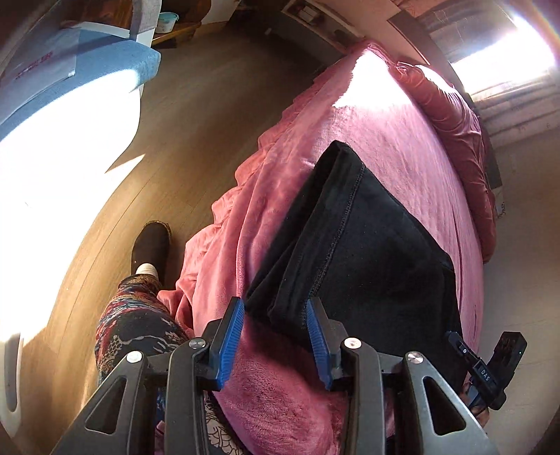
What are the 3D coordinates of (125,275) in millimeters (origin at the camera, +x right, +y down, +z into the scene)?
(-419, 85, 494)

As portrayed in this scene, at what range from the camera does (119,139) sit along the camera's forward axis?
407mm

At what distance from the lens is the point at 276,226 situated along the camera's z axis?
0.688 feet

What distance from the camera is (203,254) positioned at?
13.72 inches

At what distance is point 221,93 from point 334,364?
102.5 centimetres

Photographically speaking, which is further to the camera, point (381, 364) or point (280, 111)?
point (280, 111)

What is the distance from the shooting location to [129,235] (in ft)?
1.703

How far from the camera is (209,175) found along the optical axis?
66.7 centimetres

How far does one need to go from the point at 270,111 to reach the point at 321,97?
19.44 inches

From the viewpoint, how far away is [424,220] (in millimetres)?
350

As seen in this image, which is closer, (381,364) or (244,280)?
(381,364)

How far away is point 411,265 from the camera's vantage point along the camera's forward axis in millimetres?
241

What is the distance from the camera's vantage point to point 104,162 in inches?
16.16

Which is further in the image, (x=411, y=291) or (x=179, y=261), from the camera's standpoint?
(x=179, y=261)

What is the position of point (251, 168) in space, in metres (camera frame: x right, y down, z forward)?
(-0.055, -0.187, 0.494)

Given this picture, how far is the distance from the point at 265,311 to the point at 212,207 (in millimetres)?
404

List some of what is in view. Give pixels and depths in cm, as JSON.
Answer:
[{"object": "pink blanket", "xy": [403, 147], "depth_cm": 38.8}, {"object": "black pants", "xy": [368, 245], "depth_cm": 20.9}]

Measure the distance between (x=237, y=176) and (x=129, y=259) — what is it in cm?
38.6
